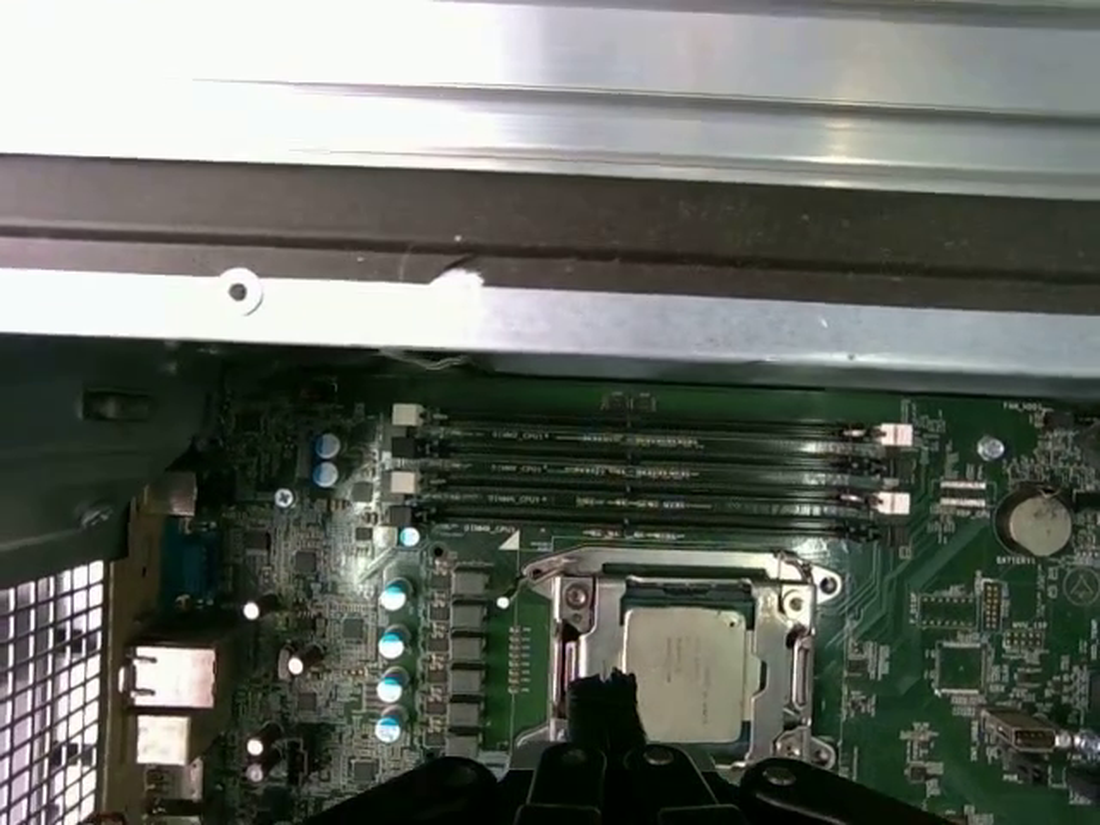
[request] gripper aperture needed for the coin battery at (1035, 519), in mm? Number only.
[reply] 20
